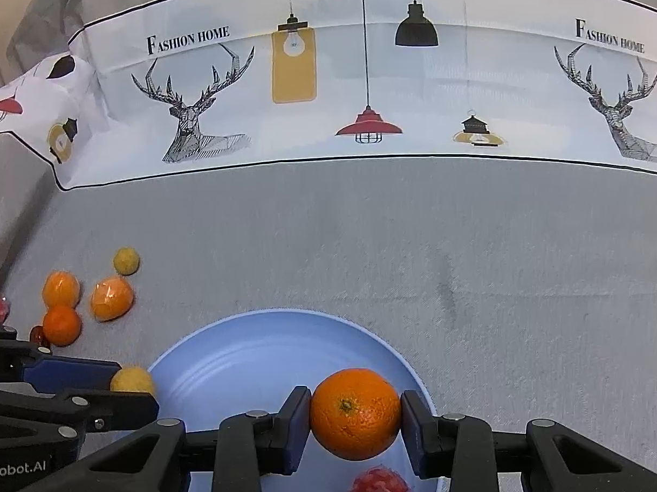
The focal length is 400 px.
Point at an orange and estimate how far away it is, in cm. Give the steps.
Position in the image: (356, 413)
Opposite edges: (355, 368), (355, 461)
Size in the image = 461 - 368 = 93 px
Real size ≈ 3.2 cm
Distance = focal length * real size / size in the image = 400 * 3.2 / 93 = 13.8 cm
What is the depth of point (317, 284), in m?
0.323
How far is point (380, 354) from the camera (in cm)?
25.3
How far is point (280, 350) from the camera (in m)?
0.274
